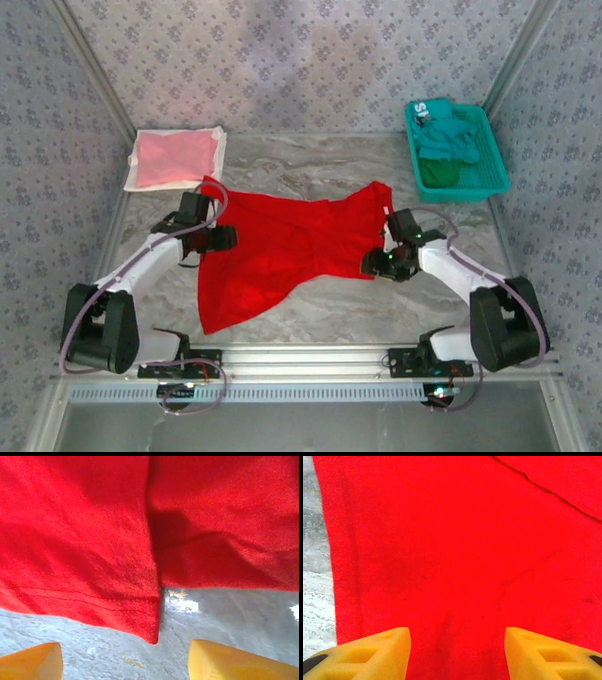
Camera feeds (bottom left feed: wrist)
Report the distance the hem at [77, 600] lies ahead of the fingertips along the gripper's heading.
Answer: about 3.5 centimeters
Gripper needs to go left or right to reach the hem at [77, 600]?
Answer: left
